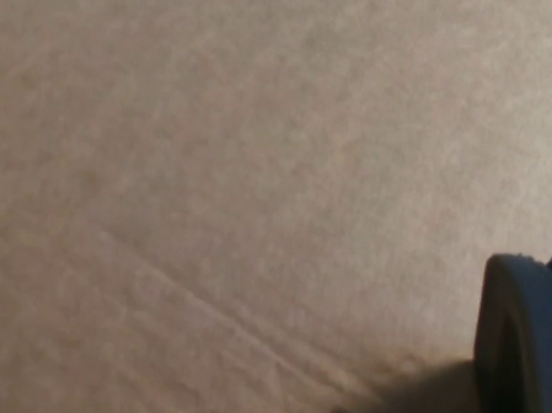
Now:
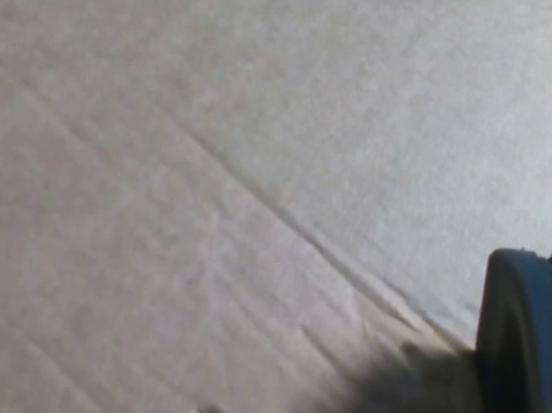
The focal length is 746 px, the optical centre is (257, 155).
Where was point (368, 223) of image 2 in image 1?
[294, 286]
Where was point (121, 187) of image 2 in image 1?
[24, 297]
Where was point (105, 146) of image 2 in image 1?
[9, 258]
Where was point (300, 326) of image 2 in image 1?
out of view
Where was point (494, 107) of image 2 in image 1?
[442, 134]
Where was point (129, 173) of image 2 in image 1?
[34, 281]
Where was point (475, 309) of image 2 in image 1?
[416, 359]
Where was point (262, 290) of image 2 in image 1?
[173, 380]
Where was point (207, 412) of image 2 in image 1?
out of view
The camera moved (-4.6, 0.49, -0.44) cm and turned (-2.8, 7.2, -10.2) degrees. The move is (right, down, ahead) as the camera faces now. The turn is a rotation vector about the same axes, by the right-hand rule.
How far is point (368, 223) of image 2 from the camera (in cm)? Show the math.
Same point in image 1: (294, 286)
Lens distortion: small
Corrected for the turn = (294, 286) rotated by (2.8, -7.2, 10.2) degrees = (180, 245)
Parallax in x = 180 - 368 = -188 px
Pixels from centre = 180 - 257 = -77 px
Depth = (focal length * move right - pixels from centre * move ahead) / parallax = (746 * (-4.6) - (-77) * (-0.44)) / (-188) = (-3431.6 - 33.88) / (-188) = -3465.48 / (-188) = 18.4 cm
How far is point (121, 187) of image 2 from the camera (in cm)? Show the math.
Same point in image 1: (24, 297)
Lens distortion: small
Corrected for the turn = (24, 297) rotated by (2.8, -7.2, 10.2) degrees = (-101, 212)
Parallax in x = -101 - 121 = -222 px
Pixels from centre = -101 - 257 = -358 px
Depth = (focal length * move right - pixels from centre * move ahead) / parallax = (746 * (-4.6) - (-358) * (-0.44)) / (-222) = (-3431.6 - 157.52) / (-222) = -3589.12 / (-222) = 16.2 cm
